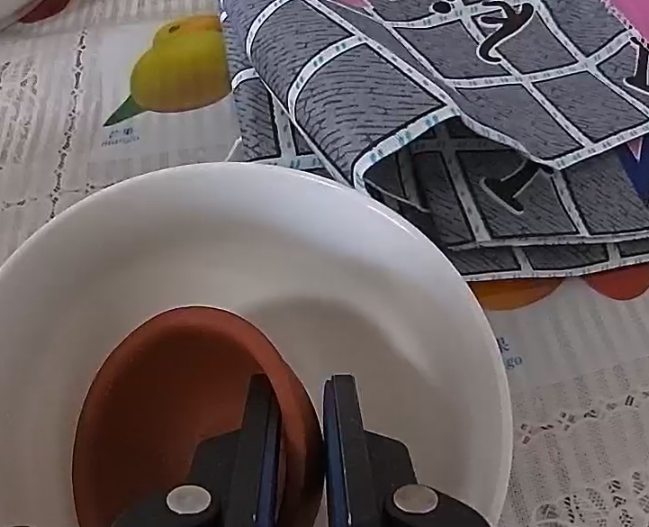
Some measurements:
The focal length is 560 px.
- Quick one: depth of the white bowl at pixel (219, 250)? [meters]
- The camera is 0.139 m from the white bowl at pixel (219, 250).
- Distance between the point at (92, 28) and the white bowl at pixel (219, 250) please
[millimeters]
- About 199 mm apart.
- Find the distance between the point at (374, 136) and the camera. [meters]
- Maybe 0.126 m.
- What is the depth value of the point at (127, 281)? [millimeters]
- Its depth is about 136 mm.
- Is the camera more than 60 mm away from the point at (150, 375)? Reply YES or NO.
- YES.
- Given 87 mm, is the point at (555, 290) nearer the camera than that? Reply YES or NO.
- NO.
